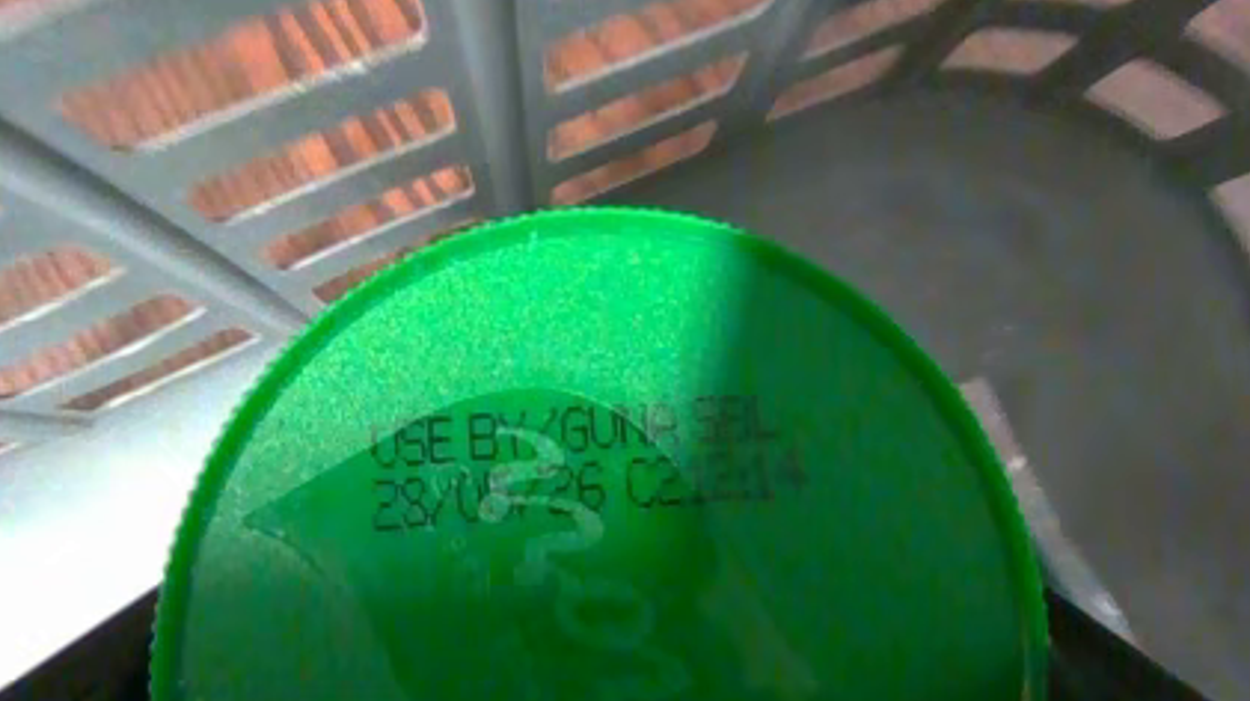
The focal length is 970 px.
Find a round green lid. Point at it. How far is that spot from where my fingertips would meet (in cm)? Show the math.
Where the fingertips would meet: at (581, 607), depth ≈ 9.5 cm
Round green lid: at (601, 515), depth ≈ 7.3 cm
Forward = object depth - fingertip depth = 7.3 - 9.5 = -2.2 cm
Right of the fingertips ≈ 0.2 cm
Down from the fingertips ≈ -1.5 cm
Distance = √(forward² + right² + down²) = √((-2.2)² + 0.2² + (-1.5)²) = 2.7 cm
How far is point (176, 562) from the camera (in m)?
0.071
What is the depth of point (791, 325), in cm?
7.6
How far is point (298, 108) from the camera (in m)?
0.080
